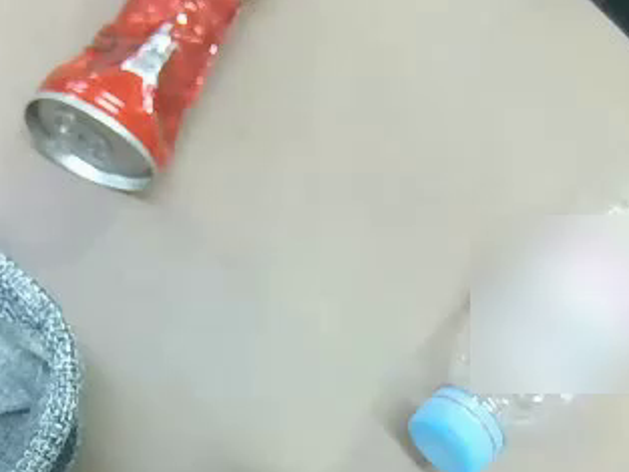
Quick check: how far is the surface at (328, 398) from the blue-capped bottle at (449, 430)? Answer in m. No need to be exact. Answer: 0.05 metres
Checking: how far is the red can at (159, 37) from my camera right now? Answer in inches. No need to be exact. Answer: 10 inches
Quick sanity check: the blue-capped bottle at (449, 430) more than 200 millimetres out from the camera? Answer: yes
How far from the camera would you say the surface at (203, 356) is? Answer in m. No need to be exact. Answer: 0.26 metres
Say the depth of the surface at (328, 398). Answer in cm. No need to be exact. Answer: 27 centimetres
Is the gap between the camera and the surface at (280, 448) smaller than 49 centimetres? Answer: yes
